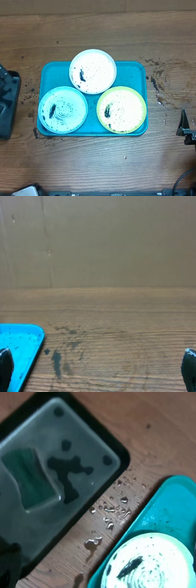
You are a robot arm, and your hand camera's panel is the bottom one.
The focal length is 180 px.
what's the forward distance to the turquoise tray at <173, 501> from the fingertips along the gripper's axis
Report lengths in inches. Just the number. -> 9.4
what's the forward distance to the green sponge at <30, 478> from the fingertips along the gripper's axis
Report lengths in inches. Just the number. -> 8.0
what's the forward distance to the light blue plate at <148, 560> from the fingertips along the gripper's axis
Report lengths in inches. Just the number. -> 6.7
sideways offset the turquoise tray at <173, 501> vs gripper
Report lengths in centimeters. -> 13.1 to the right
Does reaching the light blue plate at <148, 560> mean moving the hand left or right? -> right
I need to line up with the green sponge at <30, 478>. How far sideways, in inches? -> 5.1 to the left
